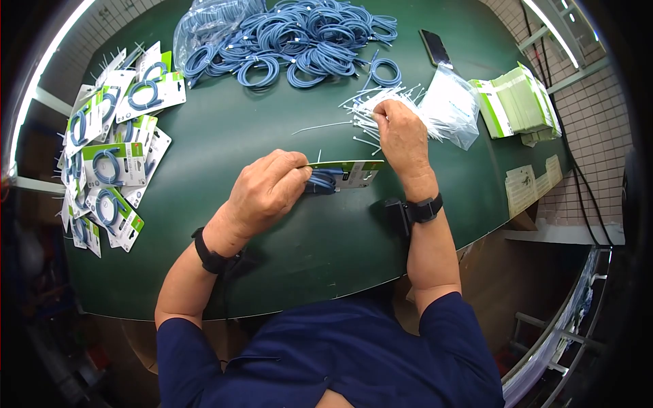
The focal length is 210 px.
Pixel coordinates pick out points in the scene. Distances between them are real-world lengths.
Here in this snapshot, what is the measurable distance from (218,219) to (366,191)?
0.878ft

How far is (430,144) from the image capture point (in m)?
0.395

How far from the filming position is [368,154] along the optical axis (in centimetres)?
38.3

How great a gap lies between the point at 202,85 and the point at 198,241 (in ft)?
1.159

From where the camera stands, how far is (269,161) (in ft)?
0.775

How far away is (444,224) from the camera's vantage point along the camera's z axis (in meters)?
0.302

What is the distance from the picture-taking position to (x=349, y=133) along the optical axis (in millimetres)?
382

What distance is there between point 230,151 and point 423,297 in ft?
1.488

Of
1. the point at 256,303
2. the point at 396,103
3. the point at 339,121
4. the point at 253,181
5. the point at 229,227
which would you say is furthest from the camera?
the point at 339,121

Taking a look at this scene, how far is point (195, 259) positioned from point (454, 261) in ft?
1.373

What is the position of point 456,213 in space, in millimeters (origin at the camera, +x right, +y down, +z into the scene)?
(300, 28, 390)

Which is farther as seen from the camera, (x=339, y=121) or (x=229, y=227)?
(x=339, y=121)

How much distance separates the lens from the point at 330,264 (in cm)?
36.1

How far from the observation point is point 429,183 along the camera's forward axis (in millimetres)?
290

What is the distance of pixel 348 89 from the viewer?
1.329ft

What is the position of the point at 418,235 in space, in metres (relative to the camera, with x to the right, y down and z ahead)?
(0.165, 0.057, 0.322)

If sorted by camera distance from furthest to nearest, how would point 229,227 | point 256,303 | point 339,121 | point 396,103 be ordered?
point 339,121 > point 256,303 > point 396,103 > point 229,227

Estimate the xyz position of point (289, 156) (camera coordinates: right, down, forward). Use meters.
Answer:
(-0.035, -0.051, 0.233)

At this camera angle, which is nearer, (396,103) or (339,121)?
(396,103)

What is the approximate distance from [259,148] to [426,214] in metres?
0.313

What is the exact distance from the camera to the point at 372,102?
0.385m

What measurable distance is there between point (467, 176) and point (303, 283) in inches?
16.82
